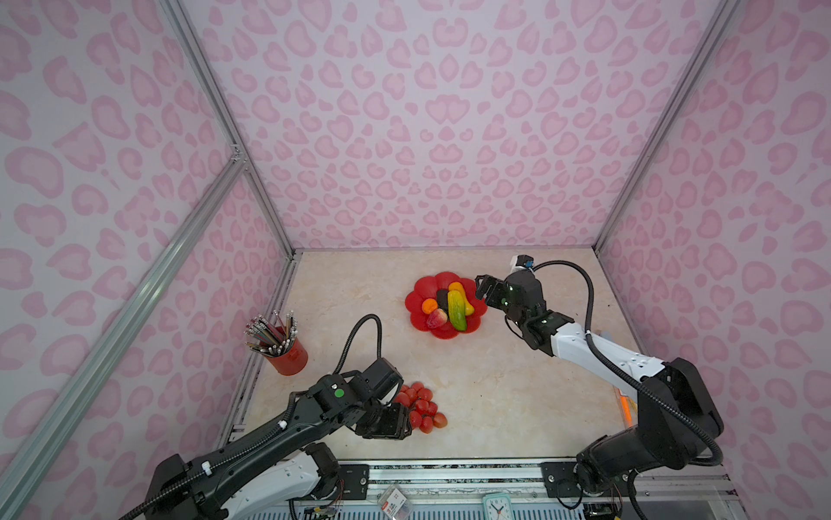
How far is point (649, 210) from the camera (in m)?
1.004
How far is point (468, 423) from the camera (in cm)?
83.5
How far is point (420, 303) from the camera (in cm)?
103.3
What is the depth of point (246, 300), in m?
1.004
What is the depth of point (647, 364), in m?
0.484
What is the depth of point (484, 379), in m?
0.909
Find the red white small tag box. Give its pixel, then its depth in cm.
(394, 497), 70.7 cm
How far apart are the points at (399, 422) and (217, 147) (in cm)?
84.9
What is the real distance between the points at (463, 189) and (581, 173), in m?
0.375
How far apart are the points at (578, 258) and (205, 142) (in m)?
1.226
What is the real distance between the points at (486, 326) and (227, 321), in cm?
76.1
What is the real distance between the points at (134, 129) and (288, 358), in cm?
58.8
